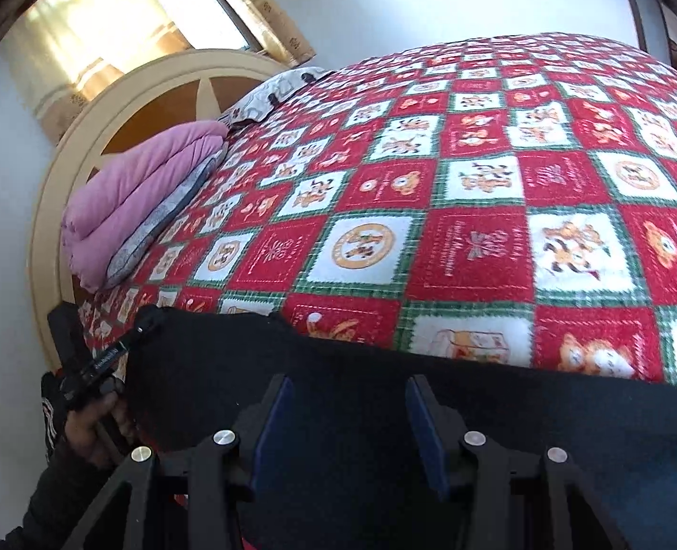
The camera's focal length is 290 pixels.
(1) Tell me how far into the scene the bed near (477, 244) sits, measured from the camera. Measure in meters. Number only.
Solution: 0.194
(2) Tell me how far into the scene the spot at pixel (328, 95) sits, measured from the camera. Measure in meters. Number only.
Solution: 0.764
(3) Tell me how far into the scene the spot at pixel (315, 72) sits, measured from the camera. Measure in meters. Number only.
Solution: 1.114
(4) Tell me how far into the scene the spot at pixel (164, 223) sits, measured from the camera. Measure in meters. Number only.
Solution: 0.609
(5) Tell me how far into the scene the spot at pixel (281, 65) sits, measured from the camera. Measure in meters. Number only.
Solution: 1.386
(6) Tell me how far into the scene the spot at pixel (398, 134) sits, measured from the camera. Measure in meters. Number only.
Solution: 0.365
